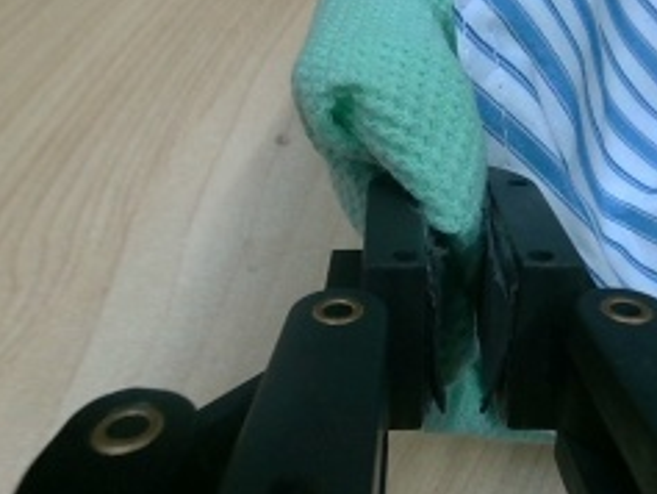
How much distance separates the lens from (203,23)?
20.2 centimetres

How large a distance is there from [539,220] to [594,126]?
0.046 m

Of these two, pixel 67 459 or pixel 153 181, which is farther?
pixel 153 181

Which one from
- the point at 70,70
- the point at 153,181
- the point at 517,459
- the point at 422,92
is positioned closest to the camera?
the point at 422,92

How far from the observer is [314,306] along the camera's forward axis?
0.249 feet

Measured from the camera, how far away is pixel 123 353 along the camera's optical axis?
155 millimetres

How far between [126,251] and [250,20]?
8.7 centimetres

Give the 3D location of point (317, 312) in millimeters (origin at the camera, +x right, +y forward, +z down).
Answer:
(-1, 75, 8)

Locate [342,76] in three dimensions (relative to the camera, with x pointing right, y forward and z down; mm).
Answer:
(2, 91, -26)

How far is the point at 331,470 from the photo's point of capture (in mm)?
54

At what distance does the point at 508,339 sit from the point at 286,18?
0.156 meters

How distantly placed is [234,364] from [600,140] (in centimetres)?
10.0

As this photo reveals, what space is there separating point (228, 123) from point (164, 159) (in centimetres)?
2.1

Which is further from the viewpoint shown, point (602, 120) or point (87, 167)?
point (87, 167)

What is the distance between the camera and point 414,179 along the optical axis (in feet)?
0.302

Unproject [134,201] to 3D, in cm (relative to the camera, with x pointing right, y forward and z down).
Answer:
(-5.3, 17.4, -1.3)

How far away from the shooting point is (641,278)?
112 millimetres

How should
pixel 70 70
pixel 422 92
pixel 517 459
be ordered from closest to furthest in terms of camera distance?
pixel 422 92 < pixel 517 459 < pixel 70 70

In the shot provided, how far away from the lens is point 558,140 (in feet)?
0.376

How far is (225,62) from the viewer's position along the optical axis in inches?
7.63

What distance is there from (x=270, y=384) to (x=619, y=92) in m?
0.100

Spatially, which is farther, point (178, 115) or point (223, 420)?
point (178, 115)

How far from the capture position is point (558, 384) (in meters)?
0.078
